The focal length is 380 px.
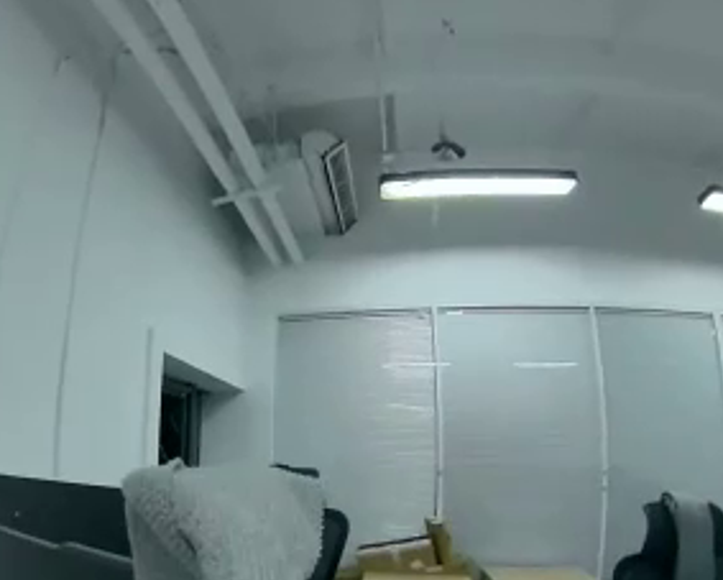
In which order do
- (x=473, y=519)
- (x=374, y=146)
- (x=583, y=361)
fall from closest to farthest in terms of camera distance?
(x=473, y=519) → (x=583, y=361) → (x=374, y=146)

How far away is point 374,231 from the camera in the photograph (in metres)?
3.34

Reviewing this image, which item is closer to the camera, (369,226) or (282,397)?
(282,397)

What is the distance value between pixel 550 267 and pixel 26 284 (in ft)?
10.83

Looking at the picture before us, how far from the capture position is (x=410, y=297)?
10.080 feet

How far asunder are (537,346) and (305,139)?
2134mm

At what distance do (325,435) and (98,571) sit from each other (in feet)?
8.54

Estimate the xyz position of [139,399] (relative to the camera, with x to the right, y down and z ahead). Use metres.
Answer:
(-0.981, 0.446, 1.483)

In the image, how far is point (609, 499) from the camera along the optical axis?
2.38 meters

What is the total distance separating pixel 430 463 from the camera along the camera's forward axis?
2.56 m

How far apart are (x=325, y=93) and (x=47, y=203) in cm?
205.3

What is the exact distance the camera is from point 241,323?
296.8 centimetres

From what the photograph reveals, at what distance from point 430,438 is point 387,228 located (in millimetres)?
1694

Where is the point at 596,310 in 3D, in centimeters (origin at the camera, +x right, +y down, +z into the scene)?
(179.4, 6.4, 295.0)

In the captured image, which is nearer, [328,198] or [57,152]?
[57,152]

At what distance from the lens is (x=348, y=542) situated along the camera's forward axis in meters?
2.33

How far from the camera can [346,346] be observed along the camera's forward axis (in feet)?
9.70

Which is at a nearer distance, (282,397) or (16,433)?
(16,433)

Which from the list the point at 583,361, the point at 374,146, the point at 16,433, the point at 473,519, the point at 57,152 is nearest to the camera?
the point at 16,433

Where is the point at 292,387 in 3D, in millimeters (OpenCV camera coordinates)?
(-507, 717, 2836)

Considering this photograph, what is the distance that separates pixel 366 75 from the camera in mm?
2627

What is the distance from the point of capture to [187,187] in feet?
7.69

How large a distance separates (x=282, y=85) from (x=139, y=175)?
49.31 inches
